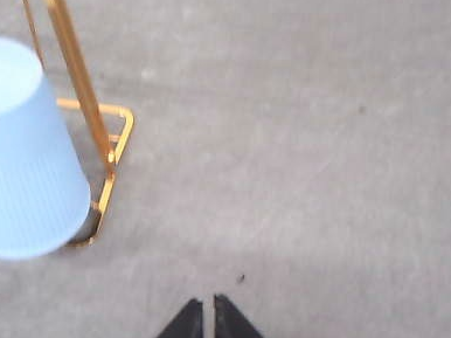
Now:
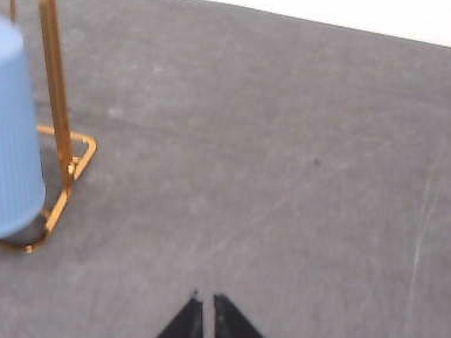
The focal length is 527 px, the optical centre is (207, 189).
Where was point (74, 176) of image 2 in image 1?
[115, 160]
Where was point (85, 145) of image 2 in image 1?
[123, 120]
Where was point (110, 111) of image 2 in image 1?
[143, 73]
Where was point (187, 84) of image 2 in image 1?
[219, 28]
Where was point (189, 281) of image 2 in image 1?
[236, 265]
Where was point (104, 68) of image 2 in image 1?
[131, 19]
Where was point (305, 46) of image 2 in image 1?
out of view
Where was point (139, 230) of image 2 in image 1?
[184, 214]
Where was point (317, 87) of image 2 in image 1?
[362, 10]
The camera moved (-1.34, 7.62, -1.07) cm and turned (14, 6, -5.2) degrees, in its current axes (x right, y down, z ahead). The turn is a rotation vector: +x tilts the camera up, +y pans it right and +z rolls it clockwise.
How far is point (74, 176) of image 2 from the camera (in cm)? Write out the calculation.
In image 1: (115, 160)
Lens distortion: small
With the camera's turn undone = (115, 160) rotated by (-14, -6, 5.2) degrees = (52, 280)
Disparity in y = 280 - 176 = 104 px
Pixels from centre = 280 - 189 = 91 px
Depth = (focal length · move down - pixels from centre · move ahead) / disparity = (527 · 7.62 - 91 · (-1.07)) / 104 = (4015.74 - (-97.37)) / 104 = 4113.11 / 104 = 39.5 cm
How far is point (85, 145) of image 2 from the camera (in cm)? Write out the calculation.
In image 1: (123, 120)
Lens distortion: small
With the camera's turn undone = (123, 120) rotated by (-14, -6, 5.2) degrees = (66, 239)
Disparity in y = 239 - 145 = 94 px
Pixels from centre = 239 - 189 = 50 px
Depth = (focal length · move down - pixels from centre · move ahead) / disparity = (527 · 7.62 - 50 · (-1.07)) / 94 = (4015.74 - (-53.5)) / 94 = 4069.24 / 94 = 43.3 cm
